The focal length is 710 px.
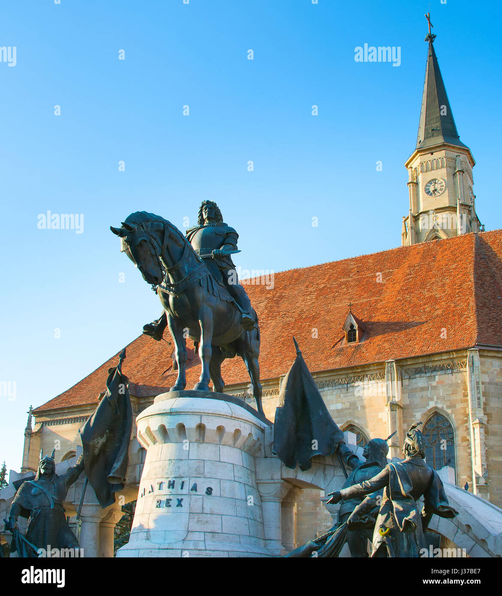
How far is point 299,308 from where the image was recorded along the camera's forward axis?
2747 cm

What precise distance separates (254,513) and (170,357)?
19.6 m

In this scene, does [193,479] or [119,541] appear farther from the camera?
[119,541]

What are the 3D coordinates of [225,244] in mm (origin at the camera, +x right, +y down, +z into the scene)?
(-379, -800, 10523)

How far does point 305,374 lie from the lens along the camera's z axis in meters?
10.4

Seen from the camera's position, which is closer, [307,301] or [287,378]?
[287,378]

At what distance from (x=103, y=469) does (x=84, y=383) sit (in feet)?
66.4

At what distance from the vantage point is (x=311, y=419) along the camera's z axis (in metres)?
10.1

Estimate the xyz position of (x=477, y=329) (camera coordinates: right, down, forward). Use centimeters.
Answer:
(683, 96, 2134)

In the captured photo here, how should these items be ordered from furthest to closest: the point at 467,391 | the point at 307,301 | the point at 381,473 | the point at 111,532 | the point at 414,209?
the point at 414,209, the point at 307,301, the point at 467,391, the point at 111,532, the point at 381,473

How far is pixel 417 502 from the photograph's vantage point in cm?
823

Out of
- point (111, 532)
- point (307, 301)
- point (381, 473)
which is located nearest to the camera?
point (381, 473)

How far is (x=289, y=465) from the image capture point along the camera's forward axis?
986 centimetres

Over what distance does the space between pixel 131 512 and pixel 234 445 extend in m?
12.8

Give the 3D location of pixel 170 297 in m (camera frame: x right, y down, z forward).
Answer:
(-1.12, -0.01, 9.80)

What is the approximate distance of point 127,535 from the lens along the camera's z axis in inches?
858

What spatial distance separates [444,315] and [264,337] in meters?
6.83

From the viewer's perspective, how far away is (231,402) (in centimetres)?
982

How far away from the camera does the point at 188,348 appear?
26594mm

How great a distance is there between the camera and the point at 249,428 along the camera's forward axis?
9.77m

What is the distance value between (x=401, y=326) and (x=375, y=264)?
206 inches

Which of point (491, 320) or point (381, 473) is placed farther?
point (491, 320)
